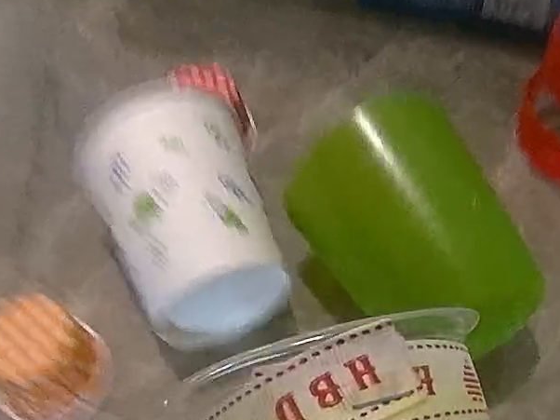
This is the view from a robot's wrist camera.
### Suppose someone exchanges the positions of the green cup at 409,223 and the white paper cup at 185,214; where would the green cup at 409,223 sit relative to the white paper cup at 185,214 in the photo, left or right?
left

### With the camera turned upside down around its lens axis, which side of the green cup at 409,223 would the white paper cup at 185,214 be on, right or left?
right

